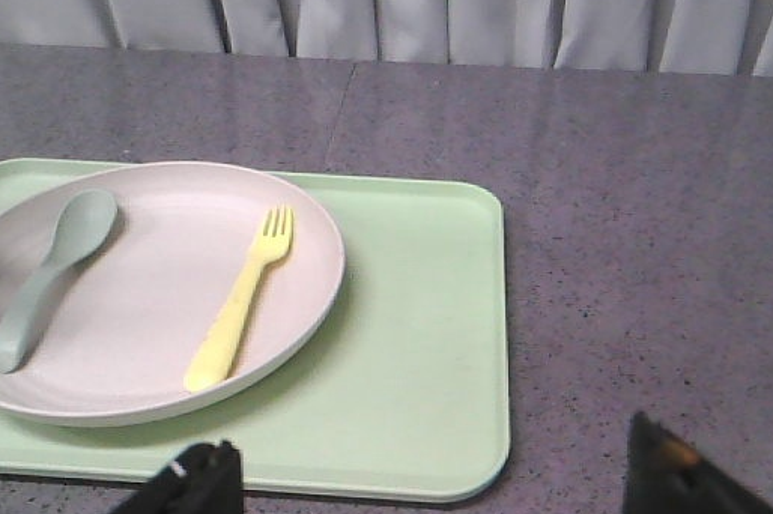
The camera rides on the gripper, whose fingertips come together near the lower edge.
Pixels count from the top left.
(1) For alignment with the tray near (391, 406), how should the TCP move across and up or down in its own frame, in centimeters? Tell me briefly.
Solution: It's 1.7 centimetres to the left and 12.0 centimetres down.
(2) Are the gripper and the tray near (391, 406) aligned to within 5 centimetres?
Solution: No
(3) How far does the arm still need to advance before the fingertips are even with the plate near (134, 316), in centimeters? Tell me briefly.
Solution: Approximately 29.9 centimetres.
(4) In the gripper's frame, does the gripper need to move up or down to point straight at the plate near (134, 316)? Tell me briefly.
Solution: Go down.
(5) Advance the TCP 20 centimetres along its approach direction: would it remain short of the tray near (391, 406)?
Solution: Yes
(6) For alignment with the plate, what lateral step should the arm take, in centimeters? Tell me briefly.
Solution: Best guess: 16.8 centimetres to the left.
